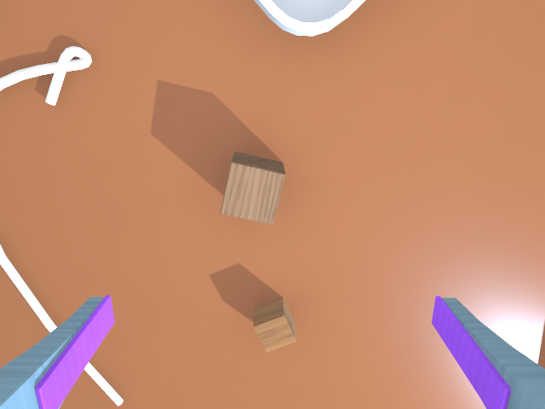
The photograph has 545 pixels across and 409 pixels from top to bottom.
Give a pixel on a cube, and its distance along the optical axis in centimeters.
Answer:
(253, 187), 20.4 centimeters

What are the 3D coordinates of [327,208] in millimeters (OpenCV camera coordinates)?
(35, 2, 240)

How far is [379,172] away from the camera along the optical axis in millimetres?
234

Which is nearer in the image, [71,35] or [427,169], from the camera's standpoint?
[71,35]

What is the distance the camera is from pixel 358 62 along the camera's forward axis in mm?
213

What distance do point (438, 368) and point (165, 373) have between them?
0.203m

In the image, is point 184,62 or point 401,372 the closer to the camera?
point 184,62

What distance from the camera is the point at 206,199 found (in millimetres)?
237

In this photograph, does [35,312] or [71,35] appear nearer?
[71,35]

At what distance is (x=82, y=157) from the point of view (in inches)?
8.93

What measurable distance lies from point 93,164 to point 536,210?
0.280m

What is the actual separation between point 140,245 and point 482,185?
221 millimetres

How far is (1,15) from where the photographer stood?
20.2cm

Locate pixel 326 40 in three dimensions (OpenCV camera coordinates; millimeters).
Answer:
(30, -90, 209)

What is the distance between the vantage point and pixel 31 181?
231 millimetres

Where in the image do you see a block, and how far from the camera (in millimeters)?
[274,325], 242 millimeters

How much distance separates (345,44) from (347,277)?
0.479 ft

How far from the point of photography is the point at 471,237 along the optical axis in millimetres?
249

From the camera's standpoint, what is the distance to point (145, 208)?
0.781ft
